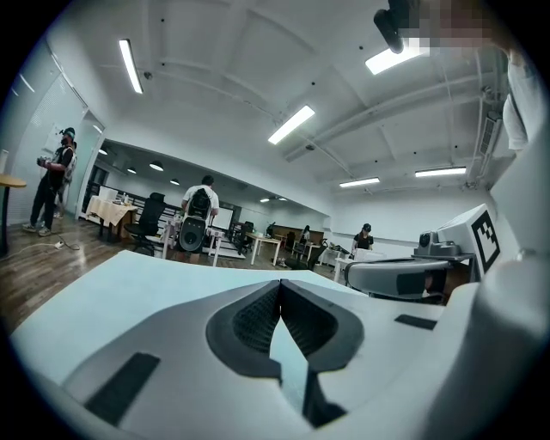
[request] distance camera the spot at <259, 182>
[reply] 3.71 meters
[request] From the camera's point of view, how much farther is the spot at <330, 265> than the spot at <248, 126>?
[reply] 1.59 meters
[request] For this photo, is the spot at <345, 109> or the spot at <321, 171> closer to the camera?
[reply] the spot at <345, 109>
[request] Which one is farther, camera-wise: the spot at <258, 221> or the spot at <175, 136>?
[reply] the spot at <258, 221>
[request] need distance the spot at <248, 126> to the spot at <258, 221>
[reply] 3.63 meters
